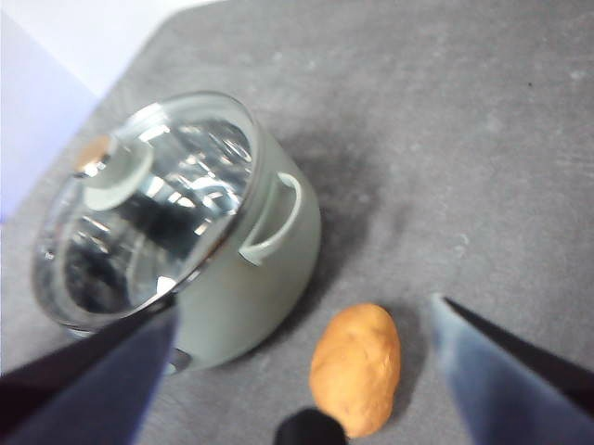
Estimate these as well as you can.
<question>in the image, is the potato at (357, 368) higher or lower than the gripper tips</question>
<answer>lower</answer>
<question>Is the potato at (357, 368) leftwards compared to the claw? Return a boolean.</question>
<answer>false</answer>
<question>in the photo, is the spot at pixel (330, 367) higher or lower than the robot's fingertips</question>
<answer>lower</answer>
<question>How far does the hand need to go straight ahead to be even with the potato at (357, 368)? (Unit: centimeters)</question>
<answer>11.9 centimeters</answer>
